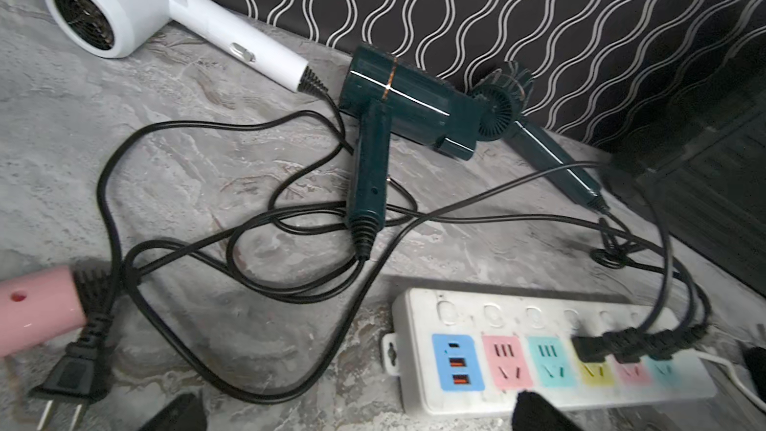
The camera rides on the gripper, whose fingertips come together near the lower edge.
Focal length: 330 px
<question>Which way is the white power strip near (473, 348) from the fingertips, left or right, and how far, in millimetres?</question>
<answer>Right 79 mm</answer>
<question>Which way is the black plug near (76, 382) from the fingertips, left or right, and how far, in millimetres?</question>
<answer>Left 138 mm</answer>
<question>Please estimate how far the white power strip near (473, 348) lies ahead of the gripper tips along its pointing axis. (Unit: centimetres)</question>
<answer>10.7 cm</answer>
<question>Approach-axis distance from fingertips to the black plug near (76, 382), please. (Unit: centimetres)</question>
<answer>4.8 cm</answer>
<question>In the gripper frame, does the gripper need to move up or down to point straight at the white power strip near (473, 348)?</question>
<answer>Down</answer>
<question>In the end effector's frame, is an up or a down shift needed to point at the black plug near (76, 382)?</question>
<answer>Down</answer>
